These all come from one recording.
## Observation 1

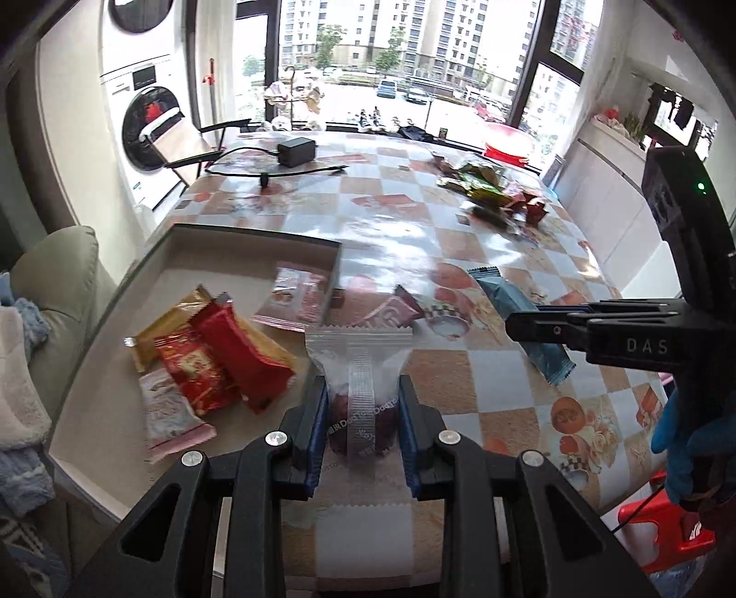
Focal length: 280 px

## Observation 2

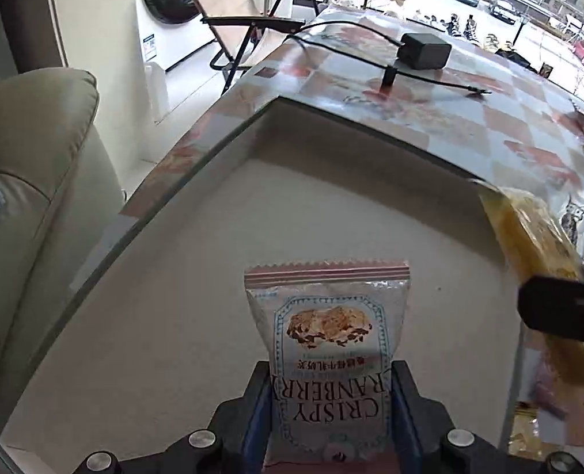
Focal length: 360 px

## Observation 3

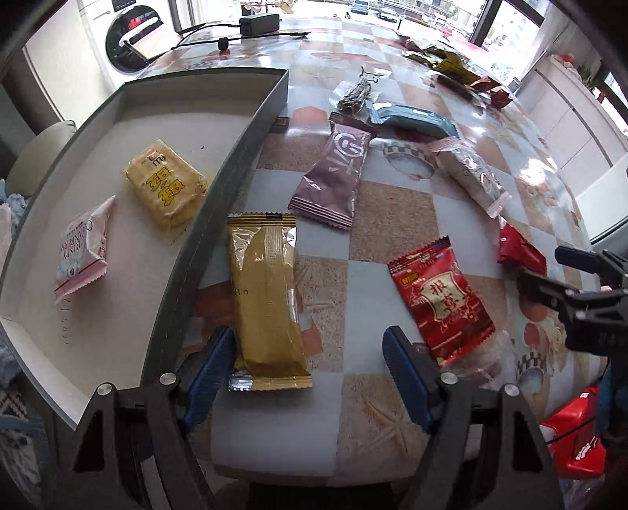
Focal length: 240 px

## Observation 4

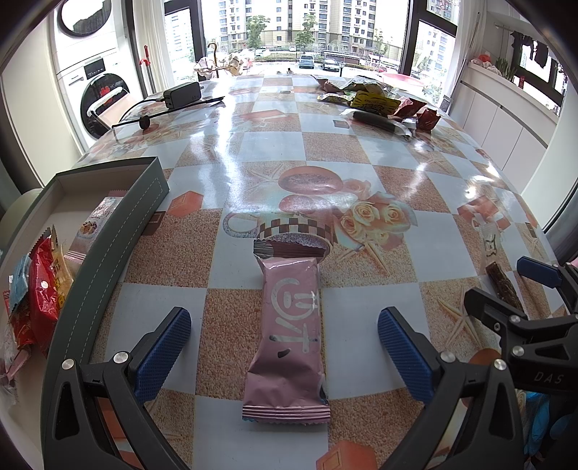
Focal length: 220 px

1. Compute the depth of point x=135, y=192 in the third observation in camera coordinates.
~0.136m
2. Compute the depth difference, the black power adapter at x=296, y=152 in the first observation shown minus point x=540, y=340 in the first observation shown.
~0.268m
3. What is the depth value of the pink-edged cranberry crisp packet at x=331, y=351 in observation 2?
~0.103m
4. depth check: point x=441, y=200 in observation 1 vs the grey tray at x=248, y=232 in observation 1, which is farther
point x=441, y=200 in observation 1
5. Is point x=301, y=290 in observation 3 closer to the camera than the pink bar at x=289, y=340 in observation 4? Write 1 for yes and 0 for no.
0
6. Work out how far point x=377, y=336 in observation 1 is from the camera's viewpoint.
~0.129m
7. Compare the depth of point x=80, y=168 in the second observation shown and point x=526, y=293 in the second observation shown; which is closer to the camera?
point x=526, y=293 in the second observation shown
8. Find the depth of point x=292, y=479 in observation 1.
~0.065m
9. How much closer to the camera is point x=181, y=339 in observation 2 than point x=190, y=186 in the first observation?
0.207m
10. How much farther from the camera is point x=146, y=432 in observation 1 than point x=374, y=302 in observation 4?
0.044m
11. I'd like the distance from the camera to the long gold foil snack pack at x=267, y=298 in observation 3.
~0.112m
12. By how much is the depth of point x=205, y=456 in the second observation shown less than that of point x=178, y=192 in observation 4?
0.105m
